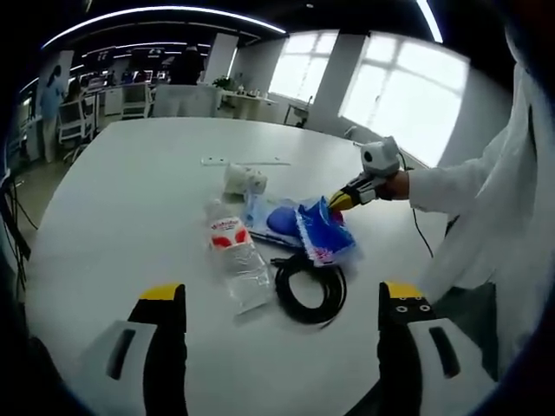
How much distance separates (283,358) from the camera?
0.155 m

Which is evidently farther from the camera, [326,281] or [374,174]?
[374,174]

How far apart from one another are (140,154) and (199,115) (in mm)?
773

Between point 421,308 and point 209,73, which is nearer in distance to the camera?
point 421,308

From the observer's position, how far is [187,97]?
90.6cm

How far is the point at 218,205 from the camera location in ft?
0.917

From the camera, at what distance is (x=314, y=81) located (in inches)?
116.11

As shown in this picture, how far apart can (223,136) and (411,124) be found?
2.355 meters

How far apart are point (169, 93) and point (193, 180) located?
92.4cm

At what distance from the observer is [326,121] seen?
9.401 ft

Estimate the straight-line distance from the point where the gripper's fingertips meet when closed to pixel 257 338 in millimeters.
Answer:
116

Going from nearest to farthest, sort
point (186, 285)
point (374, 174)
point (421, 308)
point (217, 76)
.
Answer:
point (421, 308)
point (186, 285)
point (374, 174)
point (217, 76)

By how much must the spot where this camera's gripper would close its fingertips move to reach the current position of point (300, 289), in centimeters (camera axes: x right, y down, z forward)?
(2.9, 7.1, 11.8)

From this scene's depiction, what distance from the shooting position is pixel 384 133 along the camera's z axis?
2.134 metres

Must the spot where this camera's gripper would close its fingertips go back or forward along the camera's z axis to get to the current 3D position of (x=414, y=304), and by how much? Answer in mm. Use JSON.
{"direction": "back", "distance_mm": 57}

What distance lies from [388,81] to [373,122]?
2.403 feet

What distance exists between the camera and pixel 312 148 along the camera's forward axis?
0.884 metres

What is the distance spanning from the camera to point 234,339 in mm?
161

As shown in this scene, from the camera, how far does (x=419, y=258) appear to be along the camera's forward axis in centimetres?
38.7

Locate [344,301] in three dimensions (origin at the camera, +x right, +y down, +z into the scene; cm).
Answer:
(9.0, 13.8, 22.7)

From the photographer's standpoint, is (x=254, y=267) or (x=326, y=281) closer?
(x=254, y=267)

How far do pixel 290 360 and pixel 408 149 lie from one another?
100.95 inches

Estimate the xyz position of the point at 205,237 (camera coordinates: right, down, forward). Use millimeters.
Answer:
(-122, 51, 268)

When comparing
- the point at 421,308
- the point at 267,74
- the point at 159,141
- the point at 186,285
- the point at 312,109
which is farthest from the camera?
the point at 267,74

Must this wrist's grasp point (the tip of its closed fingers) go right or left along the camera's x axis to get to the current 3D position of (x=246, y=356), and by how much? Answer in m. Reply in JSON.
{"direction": "left", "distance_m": 0.037}

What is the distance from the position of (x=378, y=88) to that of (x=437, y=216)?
2224 millimetres

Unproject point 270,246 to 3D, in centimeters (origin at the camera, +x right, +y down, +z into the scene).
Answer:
(-1.9, 6.7, 29.4)
